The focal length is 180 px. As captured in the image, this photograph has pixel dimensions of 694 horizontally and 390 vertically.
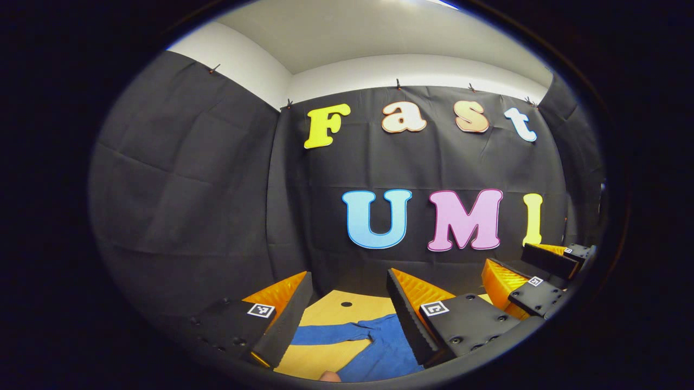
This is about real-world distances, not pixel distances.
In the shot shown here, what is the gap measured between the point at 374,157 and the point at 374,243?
0.49 metres

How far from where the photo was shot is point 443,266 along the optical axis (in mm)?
692

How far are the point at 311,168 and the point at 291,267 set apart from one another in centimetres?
67.9

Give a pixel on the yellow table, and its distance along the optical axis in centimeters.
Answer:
(331, 314), 62.2 centimeters

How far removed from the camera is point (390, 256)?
31.33 inches

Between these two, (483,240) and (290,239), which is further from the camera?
(290,239)

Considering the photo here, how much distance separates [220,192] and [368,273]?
0.90 metres

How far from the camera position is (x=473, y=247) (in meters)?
0.64

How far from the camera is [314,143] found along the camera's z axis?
0.99 meters

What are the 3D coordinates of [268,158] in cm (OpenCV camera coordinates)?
(-50.0, -29.3, 101.2)

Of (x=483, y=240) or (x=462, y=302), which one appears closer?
(x=462, y=302)

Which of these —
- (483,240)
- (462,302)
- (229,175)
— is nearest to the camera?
(462,302)

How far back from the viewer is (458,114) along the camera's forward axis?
757mm

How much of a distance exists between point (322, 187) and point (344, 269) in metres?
0.53

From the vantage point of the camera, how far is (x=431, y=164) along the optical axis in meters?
0.79

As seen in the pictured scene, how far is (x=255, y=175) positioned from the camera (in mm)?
917

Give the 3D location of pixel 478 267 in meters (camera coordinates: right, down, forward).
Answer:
(0.656, 0.387, 0.608)

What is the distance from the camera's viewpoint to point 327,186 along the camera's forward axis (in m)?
0.93
